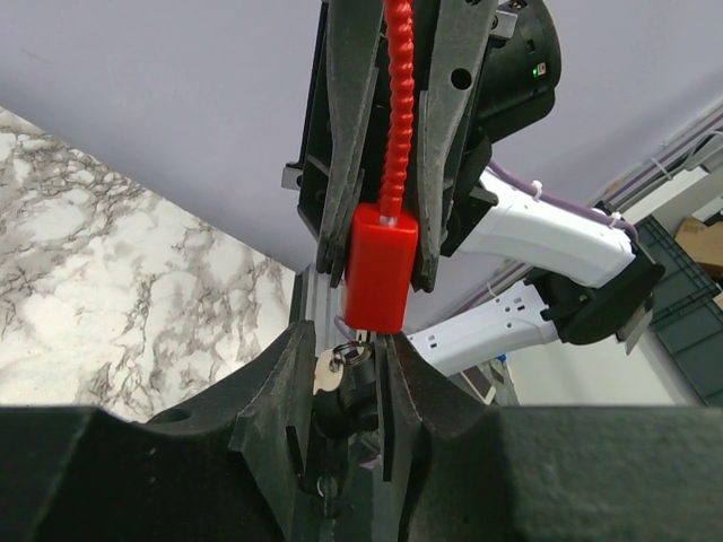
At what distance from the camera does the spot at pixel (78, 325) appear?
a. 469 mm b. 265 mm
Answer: a
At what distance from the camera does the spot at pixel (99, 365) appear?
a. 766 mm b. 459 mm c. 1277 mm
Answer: b
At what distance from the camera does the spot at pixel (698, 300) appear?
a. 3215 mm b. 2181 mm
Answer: b
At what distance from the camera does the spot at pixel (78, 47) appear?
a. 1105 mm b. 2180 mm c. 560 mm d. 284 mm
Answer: c
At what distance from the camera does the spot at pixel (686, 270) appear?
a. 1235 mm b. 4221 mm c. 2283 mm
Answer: c
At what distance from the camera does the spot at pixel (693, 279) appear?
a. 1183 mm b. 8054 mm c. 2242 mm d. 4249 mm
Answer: c
